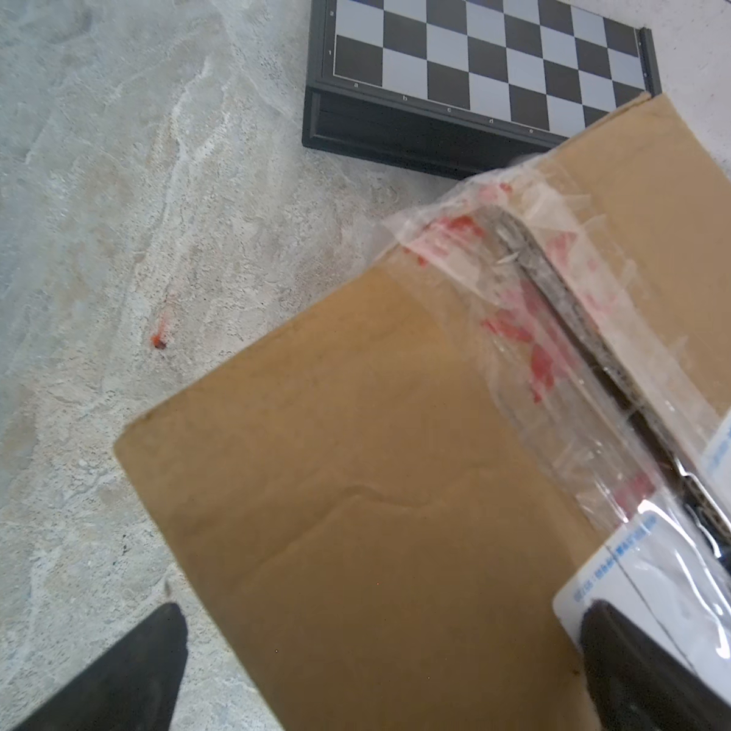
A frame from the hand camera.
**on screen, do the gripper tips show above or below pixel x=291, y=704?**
In the image, the gripper tips are above pixel x=291, y=704.

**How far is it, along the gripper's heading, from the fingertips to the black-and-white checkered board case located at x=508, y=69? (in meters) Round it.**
0.26m in the pointing direction.

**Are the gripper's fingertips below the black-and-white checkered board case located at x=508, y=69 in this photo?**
Yes.

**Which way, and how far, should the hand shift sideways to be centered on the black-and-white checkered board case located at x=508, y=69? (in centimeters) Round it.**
Estimate: 9cm right.

